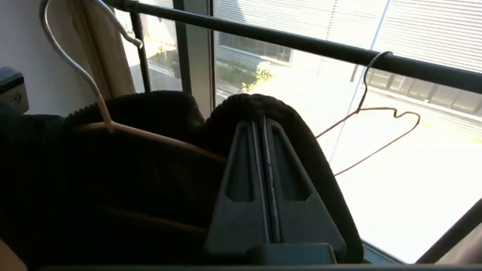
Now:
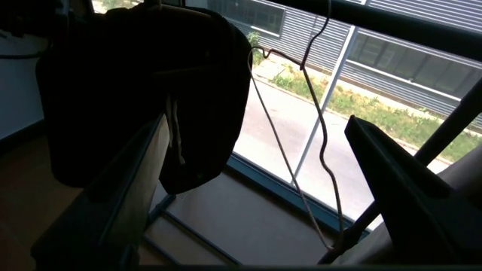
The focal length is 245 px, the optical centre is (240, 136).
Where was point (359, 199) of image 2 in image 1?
[380, 221]
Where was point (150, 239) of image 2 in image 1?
out of view
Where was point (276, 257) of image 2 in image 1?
out of view
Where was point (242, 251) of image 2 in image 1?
out of view
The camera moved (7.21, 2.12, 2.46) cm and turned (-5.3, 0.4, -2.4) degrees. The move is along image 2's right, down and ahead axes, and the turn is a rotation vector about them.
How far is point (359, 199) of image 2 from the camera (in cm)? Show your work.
Same point in image 1: (380, 221)
Lens distortion: small
Without the rotation = (380, 221) rotated by (5.3, -0.4, 2.4) degrees = (371, 202)
Disparity in x = 371 - 359 = 12 px
Pixels from centre = 371 - 240 = 131 px
Depth = (focal length * move right - pixels from centre * move ahead) / disparity = (245 * 7.21 - 131 * 2.46) / 12 = (1766.45 - 322.26) / 12 = 1444.19 / 12 = 120.3 cm
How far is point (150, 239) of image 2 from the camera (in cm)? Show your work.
Same point in image 1: out of view, so can't triangulate
Depth: about 113.0 cm
